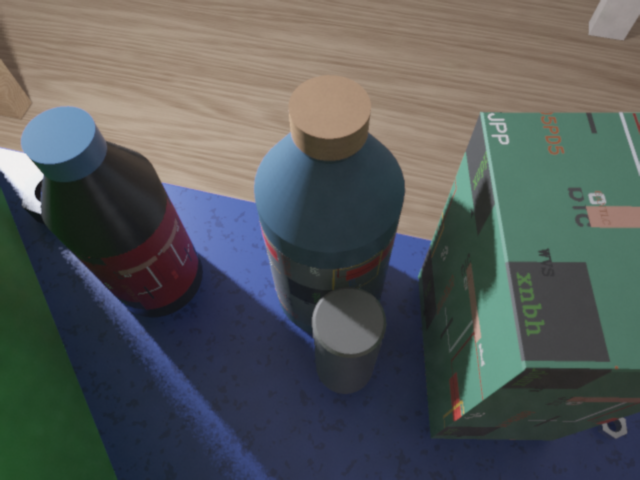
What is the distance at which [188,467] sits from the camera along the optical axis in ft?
0.95

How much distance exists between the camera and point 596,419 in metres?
0.23

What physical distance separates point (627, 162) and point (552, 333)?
75mm

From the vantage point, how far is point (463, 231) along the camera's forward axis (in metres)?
0.22

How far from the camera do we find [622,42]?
1.30 metres

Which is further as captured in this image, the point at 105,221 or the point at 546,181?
the point at 105,221

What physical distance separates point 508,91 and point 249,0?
2.355 feet

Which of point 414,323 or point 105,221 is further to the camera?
point 414,323

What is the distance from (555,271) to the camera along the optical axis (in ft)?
0.55

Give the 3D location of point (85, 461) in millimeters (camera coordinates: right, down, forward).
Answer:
(-116, 110, 258)

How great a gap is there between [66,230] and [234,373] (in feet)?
0.43

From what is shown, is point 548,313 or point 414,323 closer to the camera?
point 548,313

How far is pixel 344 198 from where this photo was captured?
20.7 cm

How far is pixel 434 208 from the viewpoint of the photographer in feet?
3.56

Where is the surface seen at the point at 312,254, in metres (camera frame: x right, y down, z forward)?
(-0.003, 0.006, 0.222)

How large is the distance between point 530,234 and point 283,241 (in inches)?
3.91

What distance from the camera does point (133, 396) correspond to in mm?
308
